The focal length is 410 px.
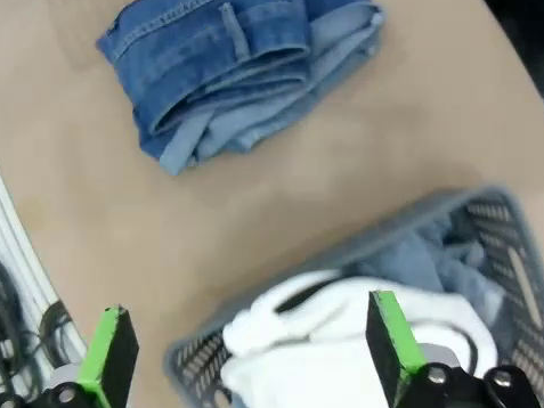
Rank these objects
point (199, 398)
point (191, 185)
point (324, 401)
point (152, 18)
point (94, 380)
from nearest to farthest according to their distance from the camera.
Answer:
point (94, 380) < point (324, 401) < point (199, 398) < point (152, 18) < point (191, 185)

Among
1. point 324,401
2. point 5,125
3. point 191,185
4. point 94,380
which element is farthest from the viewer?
point 5,125

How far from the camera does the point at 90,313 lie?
1.519 feet

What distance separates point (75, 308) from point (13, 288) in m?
0.29

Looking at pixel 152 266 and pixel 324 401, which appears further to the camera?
pixel 152 266

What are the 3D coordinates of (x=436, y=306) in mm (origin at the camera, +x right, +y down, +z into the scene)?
(123, 76, 288)

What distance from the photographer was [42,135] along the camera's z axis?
450mm

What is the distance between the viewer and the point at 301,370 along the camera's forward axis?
0.910ft

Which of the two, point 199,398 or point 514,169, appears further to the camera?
point 514,169

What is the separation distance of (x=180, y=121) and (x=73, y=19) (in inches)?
8.55

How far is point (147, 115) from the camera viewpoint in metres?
0.37

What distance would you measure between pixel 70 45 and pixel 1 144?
0.16 m

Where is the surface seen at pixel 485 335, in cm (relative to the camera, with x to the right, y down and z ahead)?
(18.1, 11.2, 30.9)

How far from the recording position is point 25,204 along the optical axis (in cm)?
46.3

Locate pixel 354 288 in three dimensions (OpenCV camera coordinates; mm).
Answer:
(55, 57, 271)

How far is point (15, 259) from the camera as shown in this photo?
643mm

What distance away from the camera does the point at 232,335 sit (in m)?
0.29

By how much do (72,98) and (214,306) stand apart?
291mm

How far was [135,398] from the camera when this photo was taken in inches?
18.41

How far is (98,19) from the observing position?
425mm

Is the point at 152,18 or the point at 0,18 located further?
the point at 0,18

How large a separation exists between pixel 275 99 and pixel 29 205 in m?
0.33

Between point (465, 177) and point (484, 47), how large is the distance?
138mm
